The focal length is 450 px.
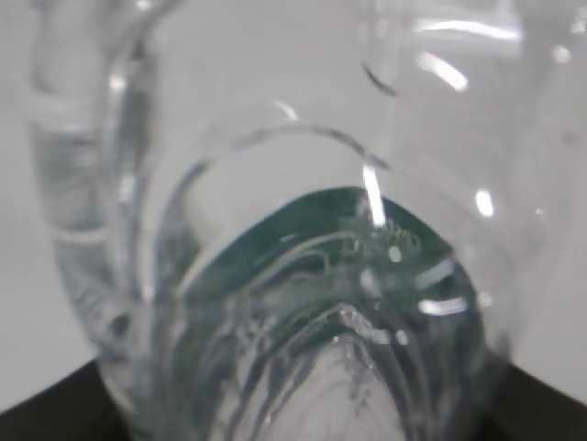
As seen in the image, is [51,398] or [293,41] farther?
[293,41]

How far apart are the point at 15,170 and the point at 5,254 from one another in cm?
5.8

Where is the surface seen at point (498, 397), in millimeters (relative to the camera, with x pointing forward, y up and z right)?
(67, -29, 30)

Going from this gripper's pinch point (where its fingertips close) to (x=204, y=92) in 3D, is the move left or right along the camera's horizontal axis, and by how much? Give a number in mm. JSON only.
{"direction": "left", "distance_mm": 63}

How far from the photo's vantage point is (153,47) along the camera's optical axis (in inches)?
12.74

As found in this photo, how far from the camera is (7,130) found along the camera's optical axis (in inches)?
11.40

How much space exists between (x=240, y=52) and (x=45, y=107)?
0.447ft

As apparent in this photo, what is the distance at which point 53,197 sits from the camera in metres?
0.315

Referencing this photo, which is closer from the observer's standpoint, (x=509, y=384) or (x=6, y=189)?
(x=509, y=384)

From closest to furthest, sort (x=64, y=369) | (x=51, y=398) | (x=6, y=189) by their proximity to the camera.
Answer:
(x=51, y=398) < (x=6, y=189) < (x=64, y=369)

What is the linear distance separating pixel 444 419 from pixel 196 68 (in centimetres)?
29.6

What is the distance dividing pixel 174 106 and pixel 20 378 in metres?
0.231

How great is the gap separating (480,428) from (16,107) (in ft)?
1.047

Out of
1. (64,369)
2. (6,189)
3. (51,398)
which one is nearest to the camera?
(51,398)

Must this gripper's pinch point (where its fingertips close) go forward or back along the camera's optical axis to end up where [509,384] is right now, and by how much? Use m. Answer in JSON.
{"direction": "back", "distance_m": 0.049}

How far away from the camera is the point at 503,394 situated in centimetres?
6.8

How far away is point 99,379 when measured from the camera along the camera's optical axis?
0.247 feet

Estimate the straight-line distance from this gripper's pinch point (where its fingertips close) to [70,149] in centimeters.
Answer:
25.5

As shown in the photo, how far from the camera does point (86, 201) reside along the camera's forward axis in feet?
1.030

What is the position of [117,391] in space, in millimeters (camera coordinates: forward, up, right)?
(72, -30, -28)

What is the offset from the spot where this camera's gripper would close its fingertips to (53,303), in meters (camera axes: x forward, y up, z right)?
(0.232, -0.052, -0.187)

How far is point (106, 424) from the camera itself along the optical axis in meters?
0.063

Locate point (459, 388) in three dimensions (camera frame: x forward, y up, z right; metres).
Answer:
(0.070, -0.028, 0.025)

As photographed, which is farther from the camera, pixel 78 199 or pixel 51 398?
pixel 78 199

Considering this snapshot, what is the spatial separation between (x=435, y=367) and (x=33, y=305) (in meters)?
0.342

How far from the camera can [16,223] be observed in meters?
0.310

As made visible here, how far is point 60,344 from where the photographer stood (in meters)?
0.368
